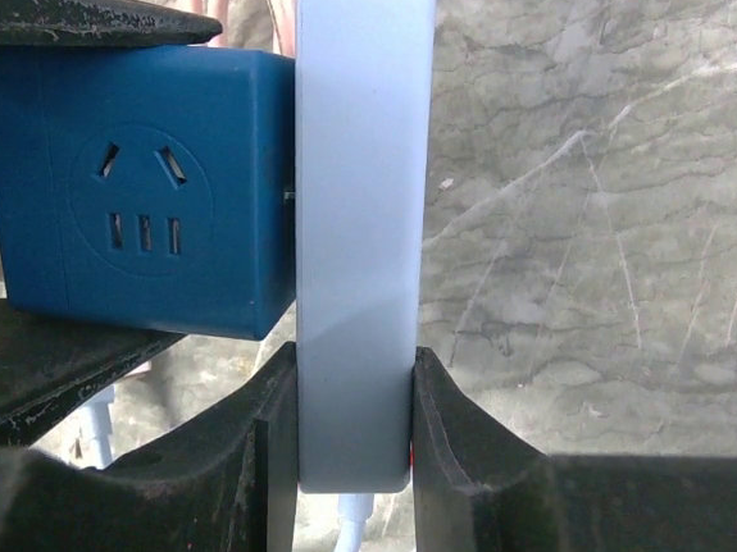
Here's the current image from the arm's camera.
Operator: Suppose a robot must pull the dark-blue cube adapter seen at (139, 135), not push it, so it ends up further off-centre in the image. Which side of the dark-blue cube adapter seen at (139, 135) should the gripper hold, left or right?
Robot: left
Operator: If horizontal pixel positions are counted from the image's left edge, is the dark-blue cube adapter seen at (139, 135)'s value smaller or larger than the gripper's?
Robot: smaller
